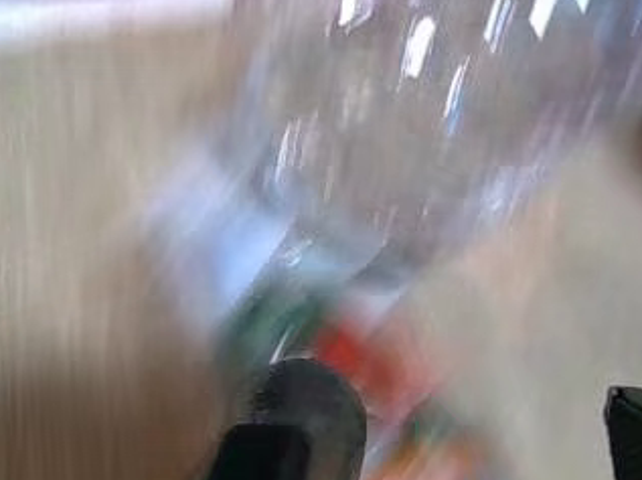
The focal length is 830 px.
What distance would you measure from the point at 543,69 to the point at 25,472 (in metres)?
0.118

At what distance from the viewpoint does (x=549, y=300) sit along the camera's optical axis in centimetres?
16.7

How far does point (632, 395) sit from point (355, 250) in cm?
8.4

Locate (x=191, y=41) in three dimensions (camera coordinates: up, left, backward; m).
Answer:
(0.054, 0.035, -0.238)

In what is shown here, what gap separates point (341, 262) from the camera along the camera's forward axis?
0.172 m

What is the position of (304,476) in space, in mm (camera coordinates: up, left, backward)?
(-21, 1, -71)

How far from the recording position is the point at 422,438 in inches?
5.46

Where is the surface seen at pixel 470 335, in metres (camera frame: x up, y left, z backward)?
(-0.019, -0.030, -0.160)

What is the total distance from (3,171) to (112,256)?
0.136ft

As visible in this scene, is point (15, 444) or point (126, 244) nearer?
point (15, 444)

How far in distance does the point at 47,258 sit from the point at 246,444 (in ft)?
0.353

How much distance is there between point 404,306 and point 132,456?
61 mm

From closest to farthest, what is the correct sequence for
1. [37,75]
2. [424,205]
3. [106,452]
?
[106,452] < [424,205] < [37,75]

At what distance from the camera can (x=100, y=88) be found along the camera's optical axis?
0.220 metres

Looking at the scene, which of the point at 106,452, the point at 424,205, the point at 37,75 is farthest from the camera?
the point at 37,75

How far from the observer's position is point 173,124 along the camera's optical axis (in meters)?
0.208

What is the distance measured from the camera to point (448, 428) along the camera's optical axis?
0.462 feet

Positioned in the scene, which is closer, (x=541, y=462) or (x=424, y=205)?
(x=541, y=462)

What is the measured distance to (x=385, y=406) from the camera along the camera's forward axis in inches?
5.63

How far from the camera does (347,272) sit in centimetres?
17.0

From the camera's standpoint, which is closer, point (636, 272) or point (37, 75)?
point (636, 272)

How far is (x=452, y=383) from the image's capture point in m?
0.150

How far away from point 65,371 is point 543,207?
10.8 centimetres
